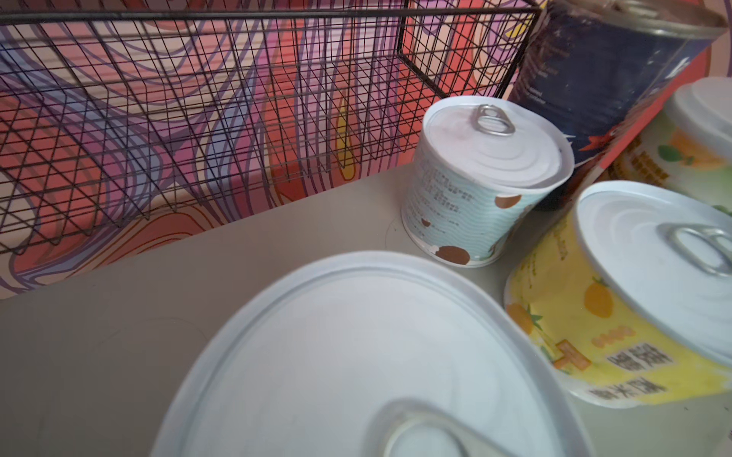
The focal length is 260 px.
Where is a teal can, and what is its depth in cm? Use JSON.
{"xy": [475, 189], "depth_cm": 11.5}
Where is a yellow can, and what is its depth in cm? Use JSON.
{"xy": [618, 301], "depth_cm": 8.4}
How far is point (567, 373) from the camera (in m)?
0.11
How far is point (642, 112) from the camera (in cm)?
13.6
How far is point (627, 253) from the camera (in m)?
0.09
